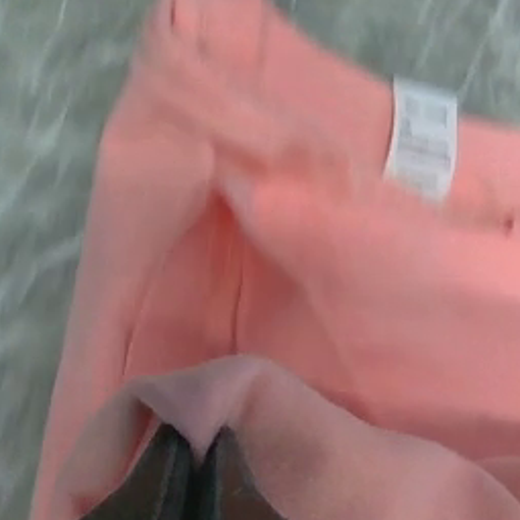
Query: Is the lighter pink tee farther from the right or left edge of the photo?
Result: Left
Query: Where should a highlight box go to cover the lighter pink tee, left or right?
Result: Right
